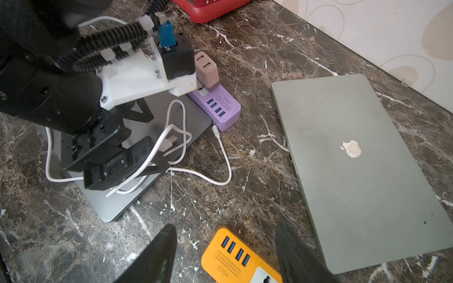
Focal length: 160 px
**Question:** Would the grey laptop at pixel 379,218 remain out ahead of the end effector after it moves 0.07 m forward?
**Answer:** Yes.

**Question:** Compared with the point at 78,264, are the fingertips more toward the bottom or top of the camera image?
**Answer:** Top.

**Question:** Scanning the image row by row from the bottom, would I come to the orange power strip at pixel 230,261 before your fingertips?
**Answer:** Yes.

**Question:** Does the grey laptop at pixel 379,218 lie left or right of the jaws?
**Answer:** Right.

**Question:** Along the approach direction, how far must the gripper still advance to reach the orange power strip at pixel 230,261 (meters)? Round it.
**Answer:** 0.05 m.

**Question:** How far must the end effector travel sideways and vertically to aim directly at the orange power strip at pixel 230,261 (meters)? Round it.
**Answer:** Right 0.00 m; down 0.12 m.

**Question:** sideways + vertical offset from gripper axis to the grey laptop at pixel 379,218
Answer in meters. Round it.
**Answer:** Right 0.23 m; down 0.12 m.

